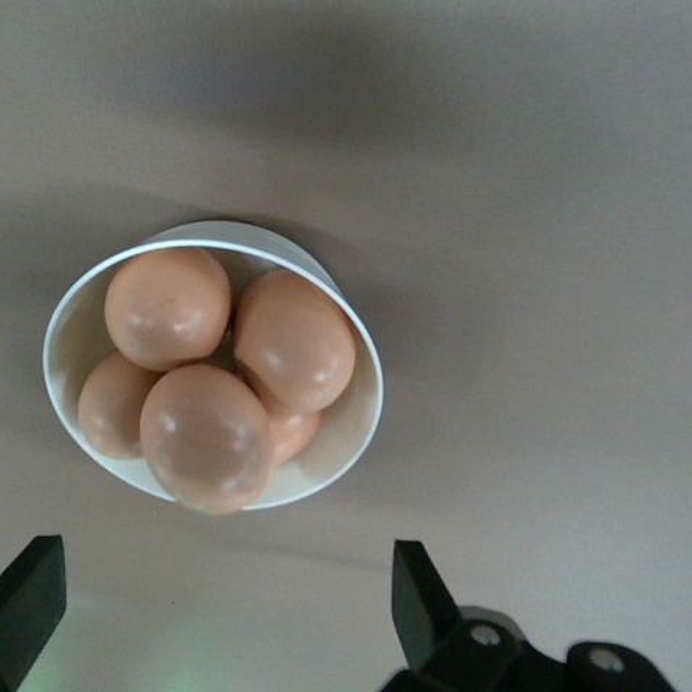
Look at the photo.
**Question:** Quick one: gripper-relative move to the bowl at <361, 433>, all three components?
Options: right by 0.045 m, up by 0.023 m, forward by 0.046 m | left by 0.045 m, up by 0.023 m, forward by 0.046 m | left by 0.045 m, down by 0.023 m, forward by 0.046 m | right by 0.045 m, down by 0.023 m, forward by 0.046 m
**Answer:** right by 0.045 m, up by 0.023 m, forward by 0.046 m

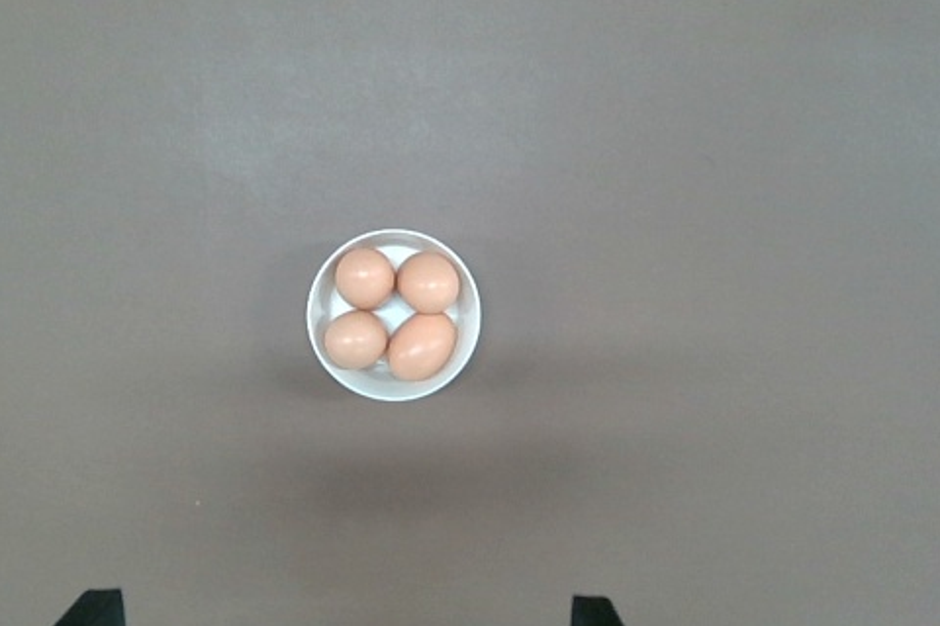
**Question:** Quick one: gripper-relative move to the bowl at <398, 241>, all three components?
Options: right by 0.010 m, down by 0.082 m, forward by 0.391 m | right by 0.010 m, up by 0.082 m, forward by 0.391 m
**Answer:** right by 0.010 m, up by 0.082 m, forward by 0.391 m

